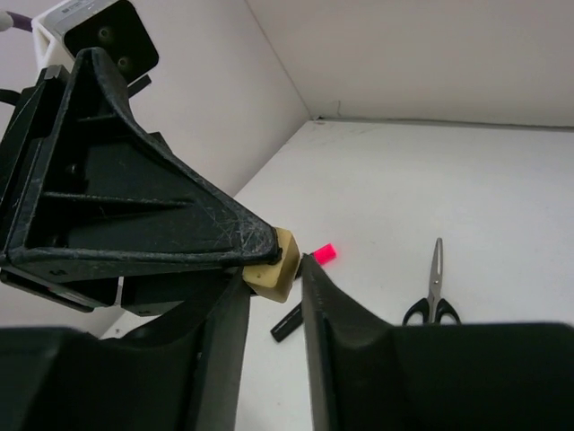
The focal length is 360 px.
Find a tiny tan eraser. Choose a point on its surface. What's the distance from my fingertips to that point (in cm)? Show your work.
Where the fingertips would meet: at (276, 264), depth ~ 14.9 cm
Tiny tan eraser: at (270, 280), depth ~ 12.1 cm
Forward = object depth - fingertip depth = 12.1 - 14.9 = -2.8 cm
Right of the fingertips ~ -0.1 cm
Down from the fingertips ~ 0.2 cm
Total distance = sqrt(forward**2 + right**2 + down**2) = sqrt((-2.8)**2 + (-0.1)**2 + 0.2**2) = 2.8 cm
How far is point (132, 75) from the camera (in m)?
0.208
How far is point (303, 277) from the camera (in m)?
0.121
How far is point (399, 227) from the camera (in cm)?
52.6
